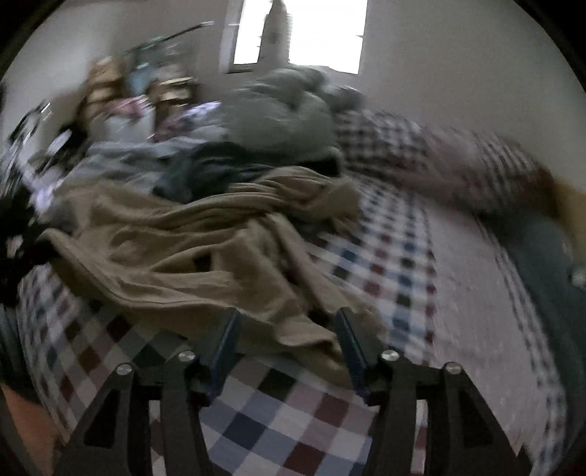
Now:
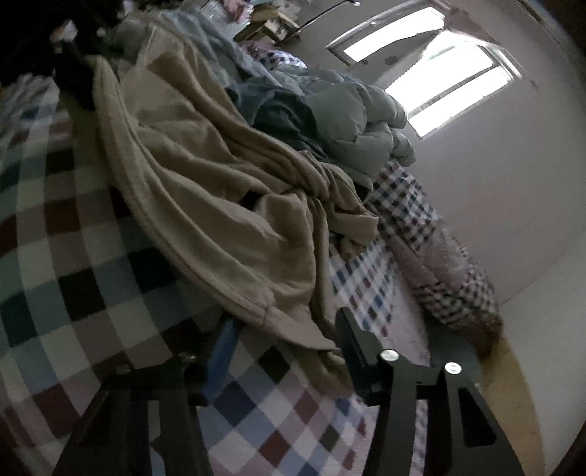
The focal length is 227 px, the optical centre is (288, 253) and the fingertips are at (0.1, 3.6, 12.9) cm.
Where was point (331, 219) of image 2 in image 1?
[303, 213]
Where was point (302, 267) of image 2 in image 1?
[267, 288]
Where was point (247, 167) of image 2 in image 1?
[188, 241]
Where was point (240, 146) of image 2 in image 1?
[178, 227]
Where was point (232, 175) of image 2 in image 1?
[173, 261]
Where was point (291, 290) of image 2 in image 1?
[266, 315]
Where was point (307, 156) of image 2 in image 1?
[235, 189]
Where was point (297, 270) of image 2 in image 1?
[265, 293]
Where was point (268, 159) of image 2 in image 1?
[203, 219]
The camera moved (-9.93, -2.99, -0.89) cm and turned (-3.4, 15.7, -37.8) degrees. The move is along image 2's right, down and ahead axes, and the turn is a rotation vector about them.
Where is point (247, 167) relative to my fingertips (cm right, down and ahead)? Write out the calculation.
Same point in image 1: (188, 241)
Lens distortion: small
With the camera's turn undone = (188, 241) rotated by (3.4, -15.7, 37.8) degrees = (145, 133)
Parallax in x = 145 - 247 = -102 px
Pixels from centre = 145 - 288 = -143 px
Depth = (focal length × move right - pixels from centre × move ahead) / parallax = (227 × (-9.93) - (-143) × (-0.89)) / (-102) = (-2254.11 - 127.27) / (-102) = -2381.38 / (-102) = 23.3 cm
Right of the camera ≈ -4.5 cm
Down from the camera ≈ -9.3 cm
From the fingertips = (right, down, depth) - fingertips = (-4.5, -9.3, 23.3) - (0.1, 3.6, 12.9) = (-4.6, -12.9, 10.4) cm
Between the fingers? no
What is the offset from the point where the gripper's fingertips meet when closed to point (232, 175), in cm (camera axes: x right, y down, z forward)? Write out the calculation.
Same point in image 1: (173, 261)
Lens distortion: too large to triangulate
Estimated depth ≈ 18.7 cm
Right of the camera ≈ -5.0 cm
Down from the camera ≈ -6.9 cm
From the fingertips = (right, down, depth) - fingertips = (-5.0, -6.9, 18.7) - (0.1, 3.6, 12.9) = (-5.1, -10.5, 5.8) cm
Between the fingers? no
